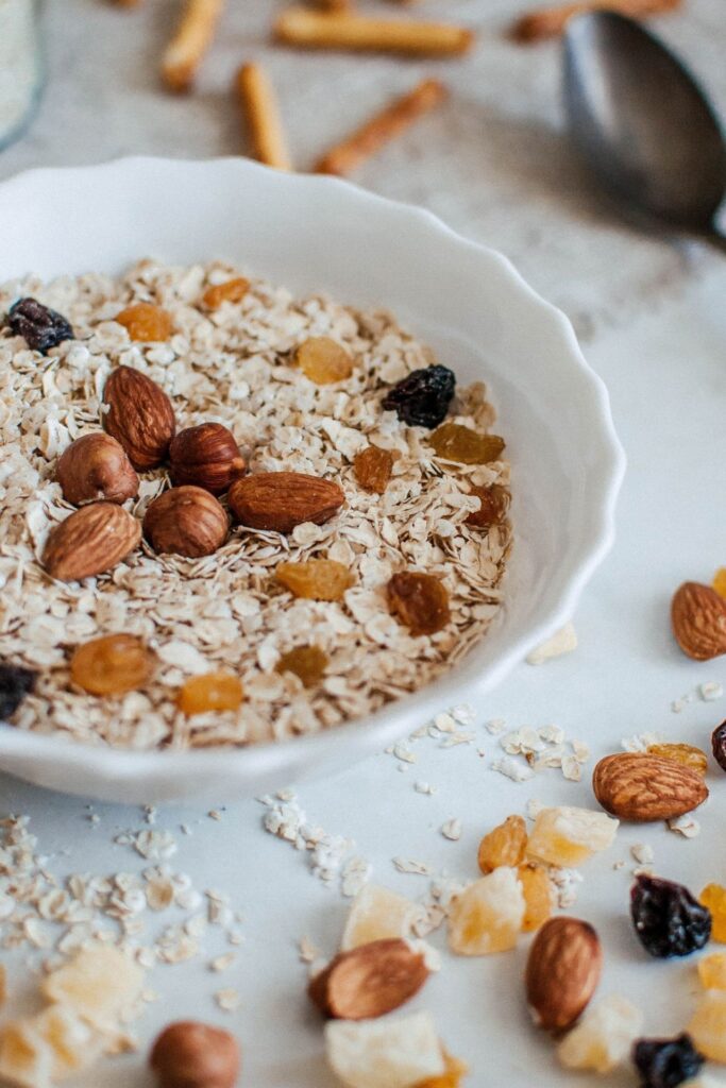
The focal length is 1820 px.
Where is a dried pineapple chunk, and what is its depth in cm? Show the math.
Pixel: (570, 835)
Edge pixels: (527, 844), (618, 826)
Size in the image = √((618 − 527)² + (844 − 826)²) = 93 px
Actual size ≈ 1.8 cm
Depth = focal length × actual size ÷ size in the image = 1820 × 1.8 ÷ 93 = 35.2 cm
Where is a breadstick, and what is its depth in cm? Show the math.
Pixel: (369, 34)
Edge pixels: (275, 26), (471, 40)
Size in the image = √((471 − 275)² + (40 − 26)²) = 196 px
Actual size ≈ 5.9 cm
Depth = focal length × actual size ÷ size in the image = 1820 × 5.9 ÷ 196 = 54.8 cm
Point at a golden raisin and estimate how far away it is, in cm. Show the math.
Pixel: (112, 665)
Edge pixels: (71, 669), (155, 660)
Size in the image = √((155 − 71)² + (669 − 660)²) = 84 px
Actual size ≈ 1.6 cm
Depth = focal length × actual size ÷ size in the image = 1820 × 1.6 ÷ 84 = 34.7 cm
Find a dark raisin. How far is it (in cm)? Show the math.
Pixel: (668, 917)
Edge pixels: (634, 885), (701, 948)
Size in the image = √((701 − 634)² + (948 − 885)²) = 92 px
Actual size ≈ 1.7 cm
Depth = focal length × actual size ÷ size in the image = 1820 × 1.7 ÷ 92 = 33.6 cm
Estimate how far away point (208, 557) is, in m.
0.365
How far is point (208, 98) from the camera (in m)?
0.533
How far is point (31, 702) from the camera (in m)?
0.335
